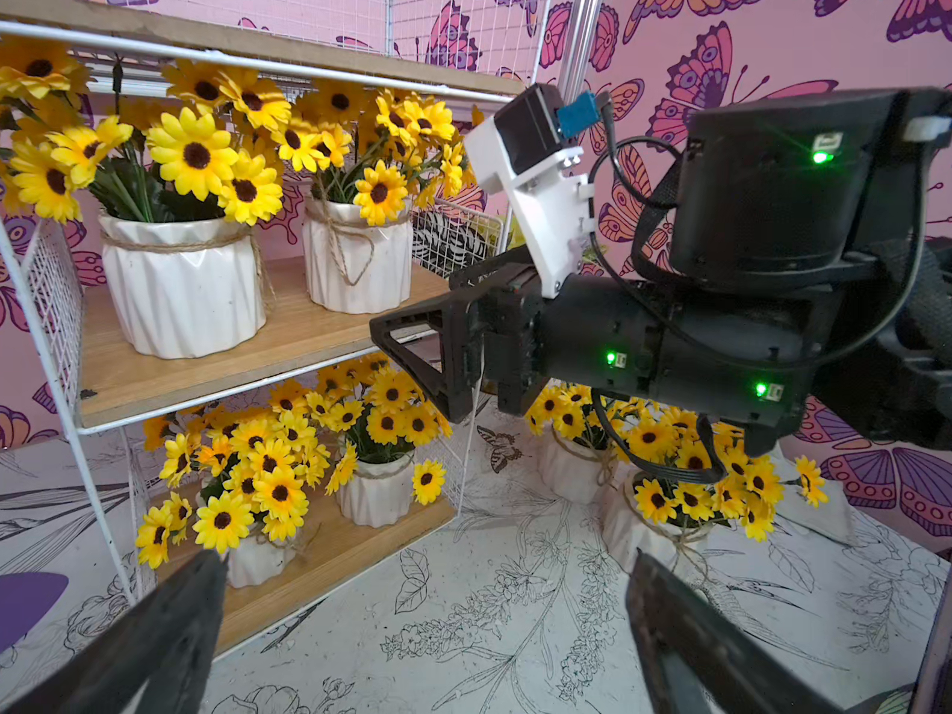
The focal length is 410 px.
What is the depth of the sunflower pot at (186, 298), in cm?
23.2
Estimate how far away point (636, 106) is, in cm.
72.1
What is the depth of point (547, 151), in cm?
18.9
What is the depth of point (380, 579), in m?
0.41
